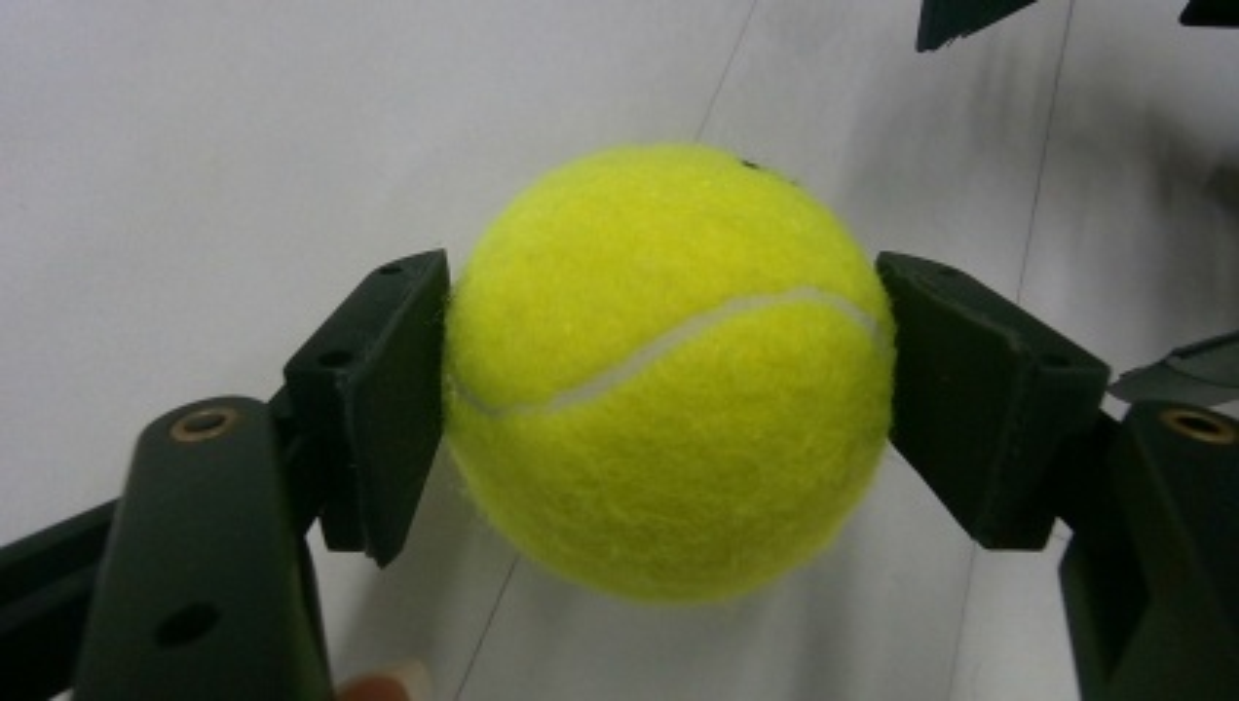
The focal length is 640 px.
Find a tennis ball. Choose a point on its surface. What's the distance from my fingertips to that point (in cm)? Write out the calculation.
Where the fingertips would meet: at (647, 323), depth ≈ 10.8 cm
Tennis ball: at (667, 360), depth ≈ 6.0 cm
Forward = object depth − fingertip depth = 6.0 − 10.8 = -4.8 cm
Right of the fingertips ≈ 0.0 cm
Down from the fingertips ≈ 0.6 cm
Distance = √(forward² + right² + down²) = √((-4.8)² + 0.0² + 0.6²) = 4.8 cm
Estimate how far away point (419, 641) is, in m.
0.108
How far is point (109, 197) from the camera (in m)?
0.117
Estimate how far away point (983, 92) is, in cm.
18.3
